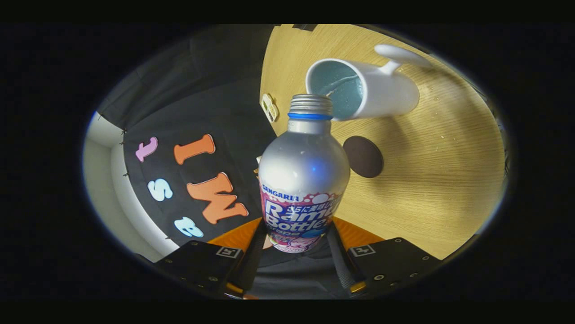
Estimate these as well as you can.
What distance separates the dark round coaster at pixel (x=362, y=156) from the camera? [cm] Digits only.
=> 20.7
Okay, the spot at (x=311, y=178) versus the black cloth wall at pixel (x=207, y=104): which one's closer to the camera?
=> spot at (x=311, y=178)
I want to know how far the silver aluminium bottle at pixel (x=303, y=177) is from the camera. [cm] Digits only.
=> 7.5
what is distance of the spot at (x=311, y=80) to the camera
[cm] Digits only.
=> 10.8
